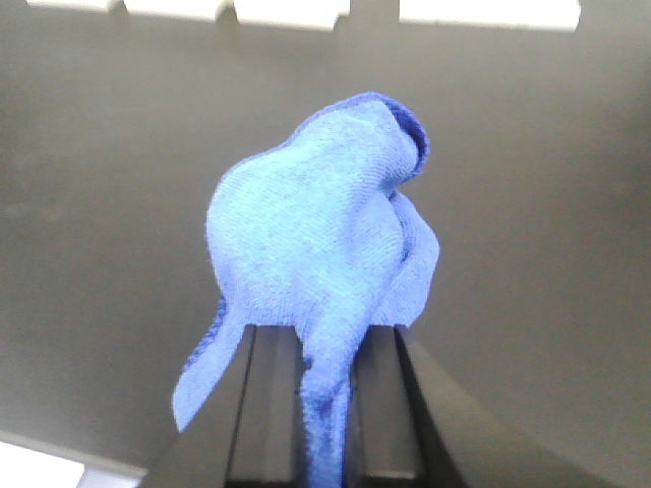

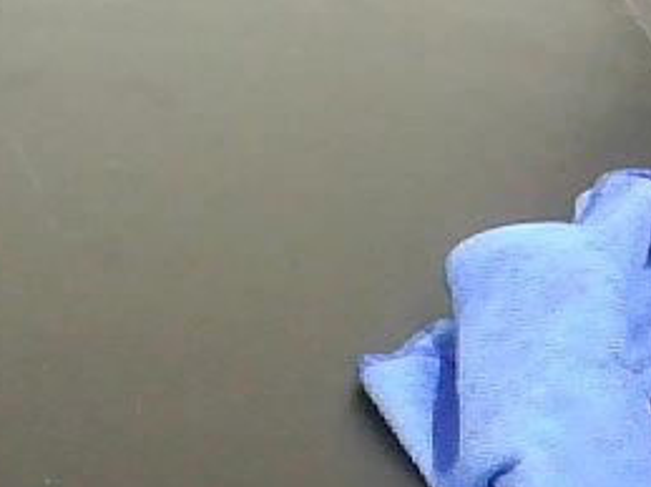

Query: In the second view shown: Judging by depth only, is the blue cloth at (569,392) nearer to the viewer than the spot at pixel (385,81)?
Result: yes
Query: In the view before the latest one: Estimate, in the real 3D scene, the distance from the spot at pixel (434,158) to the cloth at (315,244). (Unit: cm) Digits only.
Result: 36.9
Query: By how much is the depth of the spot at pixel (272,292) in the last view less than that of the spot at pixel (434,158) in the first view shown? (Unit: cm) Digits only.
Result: 7.4
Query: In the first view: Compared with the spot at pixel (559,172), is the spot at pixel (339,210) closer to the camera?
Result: yes
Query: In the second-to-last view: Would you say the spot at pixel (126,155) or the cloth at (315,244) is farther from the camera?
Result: spot at pixel (126,155)
